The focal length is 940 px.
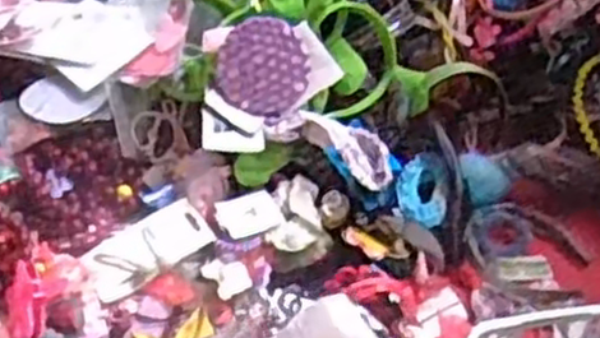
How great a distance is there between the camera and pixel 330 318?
325 mm

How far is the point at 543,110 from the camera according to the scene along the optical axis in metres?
1.17

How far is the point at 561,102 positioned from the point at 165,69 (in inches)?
19.31

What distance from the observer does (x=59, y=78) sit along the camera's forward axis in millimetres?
1015

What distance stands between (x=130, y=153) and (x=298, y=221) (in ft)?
0.64

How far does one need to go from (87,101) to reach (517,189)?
522 mm

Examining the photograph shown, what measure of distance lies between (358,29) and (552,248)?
0.34 metres

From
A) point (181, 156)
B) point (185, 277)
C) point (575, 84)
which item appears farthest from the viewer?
point (575, 84)

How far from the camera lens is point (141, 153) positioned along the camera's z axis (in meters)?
1.02

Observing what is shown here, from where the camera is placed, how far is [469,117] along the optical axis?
1207 millimetres

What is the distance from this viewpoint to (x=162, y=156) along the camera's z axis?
40.61 inches

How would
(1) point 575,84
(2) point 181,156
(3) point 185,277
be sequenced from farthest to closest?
(1) point 575,84 → (2) point 181,156 → (3) point 185,277

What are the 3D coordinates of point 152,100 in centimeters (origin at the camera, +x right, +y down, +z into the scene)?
(-16.1, -7.5, 101.9)

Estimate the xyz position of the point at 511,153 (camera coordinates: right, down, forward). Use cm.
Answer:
(24.8, -1.8, 112.2)

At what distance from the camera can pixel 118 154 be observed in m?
0.99

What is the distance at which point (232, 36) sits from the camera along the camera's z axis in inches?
38.19

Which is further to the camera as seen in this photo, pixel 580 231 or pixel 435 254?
pixel 580 231

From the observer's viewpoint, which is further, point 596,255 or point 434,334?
point 596,255

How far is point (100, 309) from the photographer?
0.91 m

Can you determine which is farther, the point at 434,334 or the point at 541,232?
the point at 541,232

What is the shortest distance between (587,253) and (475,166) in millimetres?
162

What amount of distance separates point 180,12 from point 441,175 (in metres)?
0.34

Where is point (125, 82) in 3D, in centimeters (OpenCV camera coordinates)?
(-18.7, -9.3, 100.4)
